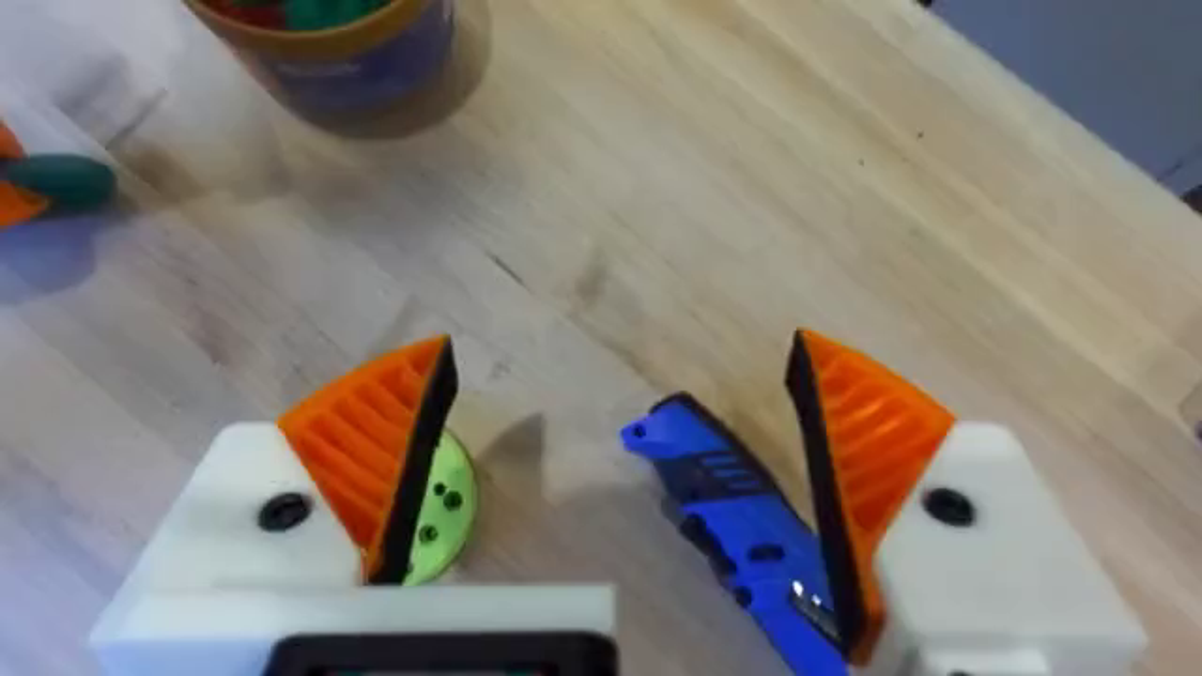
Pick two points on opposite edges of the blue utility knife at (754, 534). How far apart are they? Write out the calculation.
True span: about 4.9 cm
Opposite edges: (713, 568), (791, 506)
Span in pixels = sqrt((791 - 713)^2 + (568 - 506)^2) = 100 px
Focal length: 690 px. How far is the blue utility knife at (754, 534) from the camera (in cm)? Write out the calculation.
Distance = focal length * true span / span in pixels = 690 * 4.9 / 100 = 33.8 cm
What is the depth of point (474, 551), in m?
0.357
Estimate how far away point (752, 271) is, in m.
0.409
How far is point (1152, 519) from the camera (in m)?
0.389
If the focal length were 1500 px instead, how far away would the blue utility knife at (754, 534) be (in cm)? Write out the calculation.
Distance = focal length * true span / span in pixels = 1500 * 4.9 / 100 = 73.5 cm
